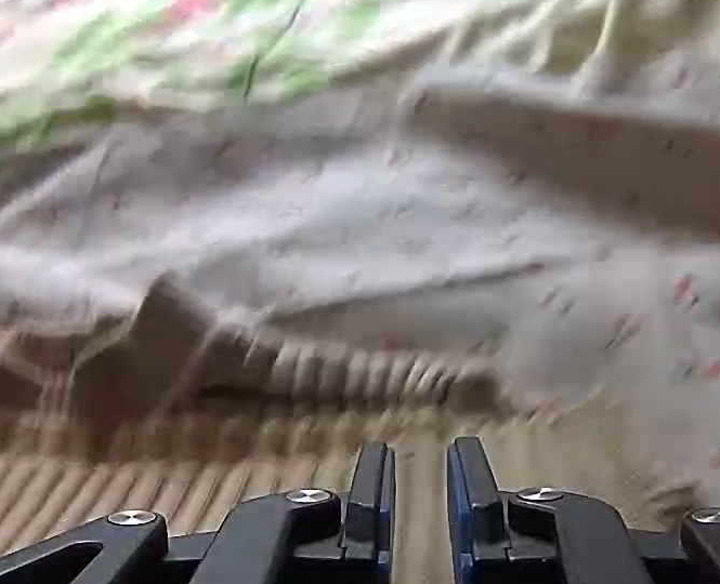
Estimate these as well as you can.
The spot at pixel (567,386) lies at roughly 257 mm from the camera.
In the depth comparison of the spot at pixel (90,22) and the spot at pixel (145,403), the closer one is the spot at pixel (145,403).
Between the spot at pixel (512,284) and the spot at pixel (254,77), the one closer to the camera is the spot at pixel (512,284).
